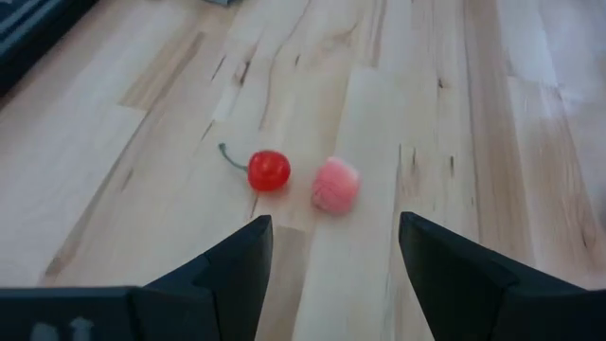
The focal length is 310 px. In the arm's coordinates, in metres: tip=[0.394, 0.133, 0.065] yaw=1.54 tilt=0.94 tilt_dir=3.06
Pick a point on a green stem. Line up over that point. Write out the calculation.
Green stem: at (239, 166)
Going straight down, the gripper lands at: (316, 278)
Error right in the picture: about -0.048 m
Error up in the picture: about 0.068 m
Picture right, in the arm's axes = (cos(yaw), sin(yaw)) = (cos(1.54), sin(1.54)) = (0.031, 1.000)
Picture up, in the arm's axes = (-sin(yaw), cos(yaw)) = (-1.000, 0.031)
Move = error right * picture right + error up * picture up = -0.048 * (0.031, 1.000) + 0.068 * (-1.000, 0.031) = (-0.069, -0.046) m
Goal = tip + move = (0.394, 0.133) + (-0.069, -0.046) = (0.325, 0.087) m
Distance to move = sqrt((-0.069)^2 + (-0.046)^2) = 0.083 m
Lined up before the move (within 0.02 m)? 0.083 >= 0.02, so no
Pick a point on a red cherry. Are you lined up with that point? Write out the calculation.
Red cherry: at (268, 170)
Going straight down, the gripper lands at: (316, 278)
Error right in the picture: about -0.029 m
Error up in the picture: about 0.056 m
Picture right, in the arm's axes = (cos(yaw), sin(yaw)) = (cos(1.54), sin(1.54)) = (0.031, 1.000)
Picture up, in the arm's axes = (-sin(yaw), cos(yaw)) = (-1.000, 0.031)
Move = error right * picture right + error up * picture up = -0.029 * (0.031, 1.000) + 0.056 * (-1.000, 0.031) = (-0.057, -0.027) m
Goal = tip + move = (0.394, 0.133) + (-0.057, -0.027) = (0.337, 0.106) m
Distance to move = sqrt((-0.057)^2 + (-0.027)^2) = 0.063 m
Lined up (within 0.02 m)? 0.063 >= 0.02, so no
